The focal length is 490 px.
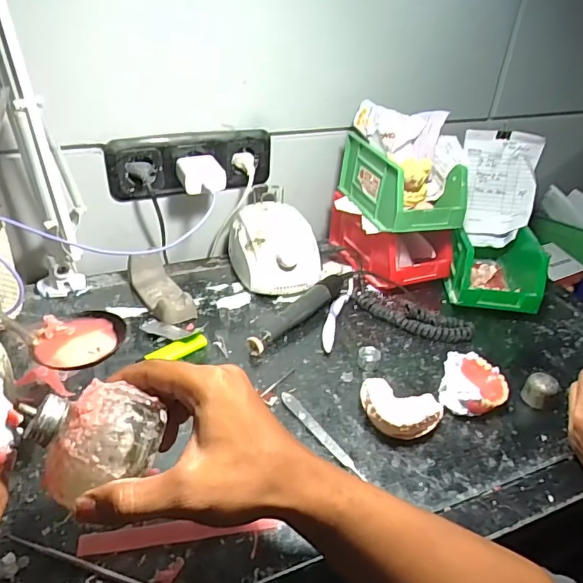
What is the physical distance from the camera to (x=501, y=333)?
23.64 inches

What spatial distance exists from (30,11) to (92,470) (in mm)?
647

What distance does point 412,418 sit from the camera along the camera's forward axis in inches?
17.40

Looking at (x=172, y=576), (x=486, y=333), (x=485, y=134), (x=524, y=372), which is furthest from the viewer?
(x=485, y=134)

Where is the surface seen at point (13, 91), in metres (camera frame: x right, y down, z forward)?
(-0.273, -0.196, 0.479)

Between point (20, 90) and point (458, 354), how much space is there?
515mm

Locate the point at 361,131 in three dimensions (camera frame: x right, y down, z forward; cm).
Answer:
(9.3, -21.2, 64.9)

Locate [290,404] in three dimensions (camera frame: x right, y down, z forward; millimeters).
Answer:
(-1, 111, 479)

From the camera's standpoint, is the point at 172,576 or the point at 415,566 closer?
the point at 415,566

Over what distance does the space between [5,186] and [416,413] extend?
0.521 m

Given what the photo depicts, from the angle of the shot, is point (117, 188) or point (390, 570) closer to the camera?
point (390, 570)

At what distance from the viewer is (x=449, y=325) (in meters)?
0.588

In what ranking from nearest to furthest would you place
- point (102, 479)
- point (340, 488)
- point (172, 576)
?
point (102, 479)
point (340, 488)
point (172, 576)

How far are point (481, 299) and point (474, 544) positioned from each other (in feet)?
1.169

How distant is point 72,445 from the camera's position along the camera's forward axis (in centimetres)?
27.6

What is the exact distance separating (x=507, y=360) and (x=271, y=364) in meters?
0.271

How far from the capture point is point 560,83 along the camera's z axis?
0.870 metres

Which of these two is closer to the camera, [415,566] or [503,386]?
[415,566]

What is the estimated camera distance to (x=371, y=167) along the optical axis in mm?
629

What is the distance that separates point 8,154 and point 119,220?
0.155 meters

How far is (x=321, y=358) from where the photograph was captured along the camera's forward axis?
0.544 meters

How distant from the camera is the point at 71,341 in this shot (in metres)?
0.389

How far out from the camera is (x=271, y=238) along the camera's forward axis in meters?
0.621
